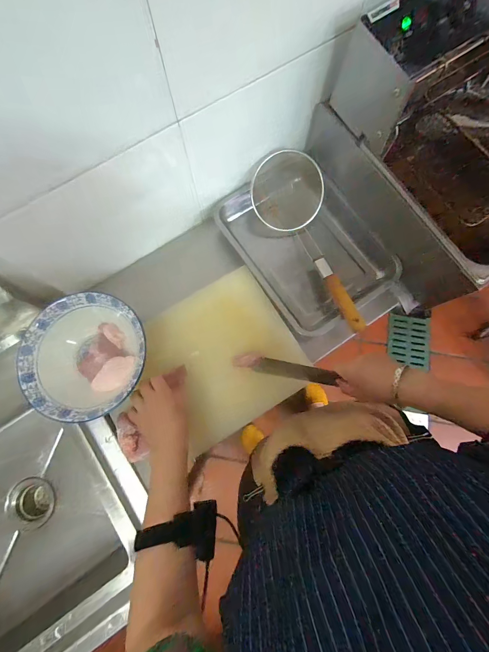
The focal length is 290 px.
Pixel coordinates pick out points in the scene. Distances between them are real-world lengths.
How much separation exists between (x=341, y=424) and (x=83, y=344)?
47.5cm

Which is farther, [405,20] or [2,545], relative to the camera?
[2,545]

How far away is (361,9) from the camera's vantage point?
422 millimetres

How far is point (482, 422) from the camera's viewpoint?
33.7 cm

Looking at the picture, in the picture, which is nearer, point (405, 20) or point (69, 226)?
point (405, 20)

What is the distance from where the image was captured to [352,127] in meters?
0.508

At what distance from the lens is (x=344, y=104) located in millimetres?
495

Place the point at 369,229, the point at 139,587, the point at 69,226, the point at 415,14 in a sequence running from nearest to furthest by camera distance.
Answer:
the point at 139,587
the point at 415,14
the point at 69,226
the point at 369,229

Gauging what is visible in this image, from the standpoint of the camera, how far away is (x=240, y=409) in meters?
0.558

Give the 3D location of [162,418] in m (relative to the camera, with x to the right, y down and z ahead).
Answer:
(-0.130, 0.147, 0.458)

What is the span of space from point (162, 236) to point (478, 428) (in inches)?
25.21

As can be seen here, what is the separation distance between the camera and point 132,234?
62.0 centimetres

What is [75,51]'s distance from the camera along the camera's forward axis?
39.0cm

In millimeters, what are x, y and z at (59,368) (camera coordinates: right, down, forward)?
(-333, 76, 517)

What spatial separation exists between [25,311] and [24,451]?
1.540 ft

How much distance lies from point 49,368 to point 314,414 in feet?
1.537

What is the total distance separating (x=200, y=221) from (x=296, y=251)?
0.224 meters

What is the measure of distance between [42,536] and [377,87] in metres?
1.111

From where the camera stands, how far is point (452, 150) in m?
0.477

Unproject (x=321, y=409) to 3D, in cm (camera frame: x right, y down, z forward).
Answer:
(12.8, 13.8, 47.7)

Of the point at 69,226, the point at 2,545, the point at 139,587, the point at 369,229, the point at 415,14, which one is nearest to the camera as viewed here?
the point at 139,587

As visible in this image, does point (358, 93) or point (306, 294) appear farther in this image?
point (306, 294)

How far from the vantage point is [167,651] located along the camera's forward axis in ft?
0.844
